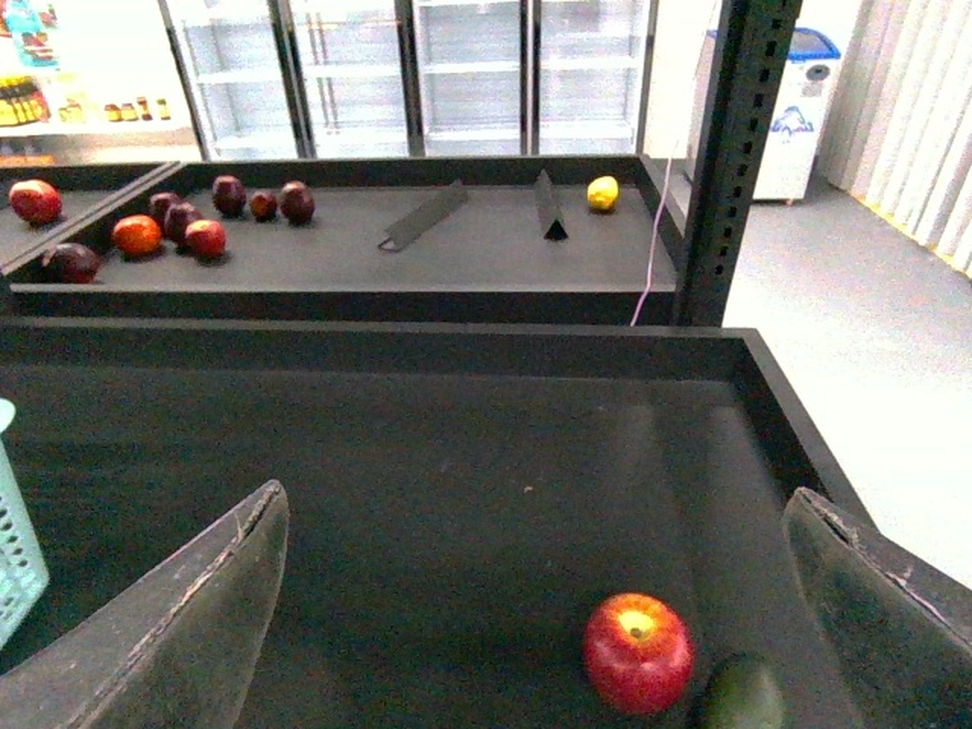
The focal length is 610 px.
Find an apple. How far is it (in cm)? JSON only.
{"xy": [638, 652], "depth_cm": 43.1}
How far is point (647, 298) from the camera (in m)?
0.874
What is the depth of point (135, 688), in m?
0.063
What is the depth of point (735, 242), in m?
0.737
